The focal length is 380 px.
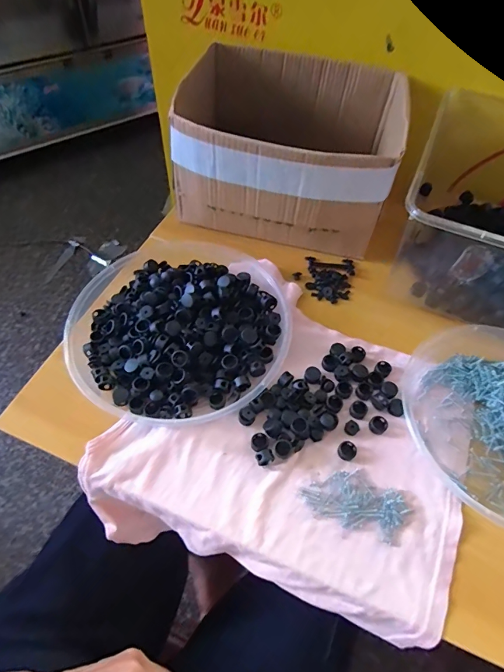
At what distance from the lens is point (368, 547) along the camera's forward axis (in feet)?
1.08

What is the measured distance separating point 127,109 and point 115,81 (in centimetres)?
8.7

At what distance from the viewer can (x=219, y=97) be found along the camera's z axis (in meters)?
0.58

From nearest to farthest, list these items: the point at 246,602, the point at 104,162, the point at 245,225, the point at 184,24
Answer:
the point at 246,602
the point at 245,225
the point at 184,24
the point at 104,162

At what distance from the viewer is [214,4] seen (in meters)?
0.54

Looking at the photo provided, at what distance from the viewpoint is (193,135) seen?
0.42 m

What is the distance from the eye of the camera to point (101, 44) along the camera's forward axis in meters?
1.28

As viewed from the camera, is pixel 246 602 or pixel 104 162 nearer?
pixel 246 602

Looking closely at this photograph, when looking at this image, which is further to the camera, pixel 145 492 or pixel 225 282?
pixel 225 282

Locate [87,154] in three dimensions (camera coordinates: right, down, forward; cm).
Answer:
(-59.1, -65.3, 138.6)

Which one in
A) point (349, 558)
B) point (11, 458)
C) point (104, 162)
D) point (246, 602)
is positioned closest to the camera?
point (349, 558)

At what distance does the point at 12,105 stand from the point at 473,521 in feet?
5.22

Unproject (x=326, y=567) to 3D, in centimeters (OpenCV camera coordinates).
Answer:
(6.3, 19.6, 32.1)

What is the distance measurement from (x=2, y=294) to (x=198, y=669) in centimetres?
108.0

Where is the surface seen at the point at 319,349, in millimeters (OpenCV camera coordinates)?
(76, 16, 429)

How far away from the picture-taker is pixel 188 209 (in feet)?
1.74

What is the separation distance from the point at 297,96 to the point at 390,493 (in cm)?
54.9

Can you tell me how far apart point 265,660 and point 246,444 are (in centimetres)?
23.6

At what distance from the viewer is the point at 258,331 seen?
1.371 feet

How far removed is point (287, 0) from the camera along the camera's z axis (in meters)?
0.60

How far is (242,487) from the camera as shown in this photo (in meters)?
0.35

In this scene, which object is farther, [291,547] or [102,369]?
[102,369]

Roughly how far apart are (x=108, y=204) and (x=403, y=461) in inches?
50.80
